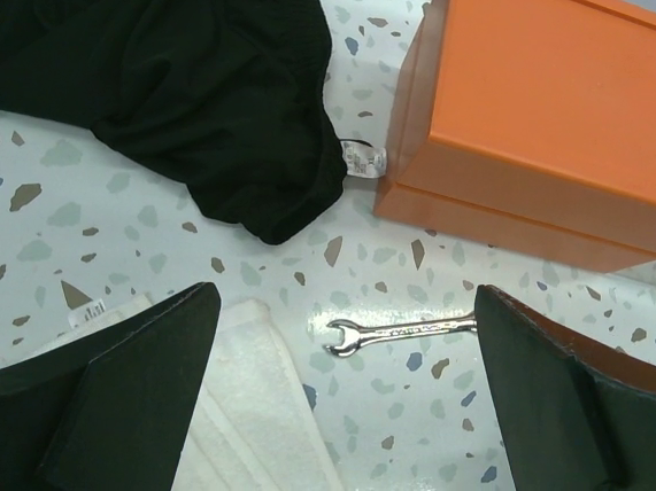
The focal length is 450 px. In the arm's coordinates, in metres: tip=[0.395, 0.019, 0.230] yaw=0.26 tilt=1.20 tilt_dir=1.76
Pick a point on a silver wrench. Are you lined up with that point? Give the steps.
Silver wrench: at (356, 336)
Where the gripper would land if lowered straight down: (302, 344)
Error right in the image ~ 0.042 m
Error up in the image ~ 0.006 m
Image right, in the arm's axes = (cos(yaw), sin(yaw)) = (cos(0.26), sin(0.26)) = (0.966, 0.257)
Image up, in the arm's axes = (-sin(yaw), cos(yaw)) = (-0.257, 0.966)
Move = error right * image right + error up * image up = 0.042 * (0.966, 0.257) + 0.006 * (-0.257, 0.966) = (0.039, 0.017) m
New position = tip + move = (0.395, 0.019) + (0.039, 0.017) = (0.434, 0.036) m
Length of the move = sqrt(0.039**2 + 0.017**2) = 0.043 m
Lined up (within 0.02 m)? 0.043 >= 0.02, so no
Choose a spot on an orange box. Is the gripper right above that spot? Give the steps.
Orange box: at (561, 109)
Where the gripper would land if lowered straight down: (302, 344)
Error right in the image ~ 0.149 m
Error up in the image ~ 0.138 m
Image right, in the arm's axes = (cos(yaw), sin(yaw)) = (cos(0.26), sin(0.26)) = (0.966, 0.257)
Image up, in the arm's axes = (-sin(yaw), cos(yaw)) = (-0.257, 0.966)
Move = error right * image right + error up * image up = 0.149 * (0.966, 0.257) + 0.138 * (-0.257, 0.966) = (0.108, 0.172) m
New position = tip + move = (0.395, 0.019) + (0.108, 0.172) = (0.503, 0.191) m
Length of the move = sqrt(0.108**2 + 0.172**2) = 0.203 m
Lined up (within 0.02 m)? 0.203 >= 0.02, so no
